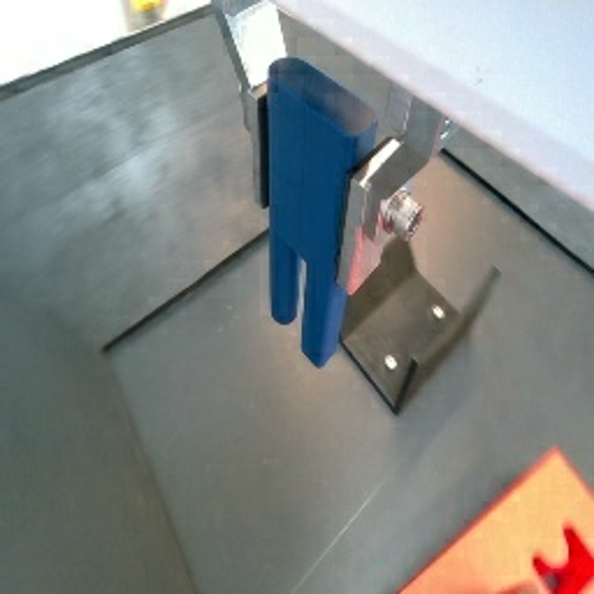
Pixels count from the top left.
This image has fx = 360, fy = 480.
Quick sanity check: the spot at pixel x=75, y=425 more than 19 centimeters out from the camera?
yes

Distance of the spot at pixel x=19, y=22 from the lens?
approx. 42.4 centimeters

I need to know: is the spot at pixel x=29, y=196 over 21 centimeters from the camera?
yes

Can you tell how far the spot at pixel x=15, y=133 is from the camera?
approx. 34.5 centimeters

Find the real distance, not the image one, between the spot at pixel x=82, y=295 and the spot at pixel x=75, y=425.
approx. 11.2 centimeters

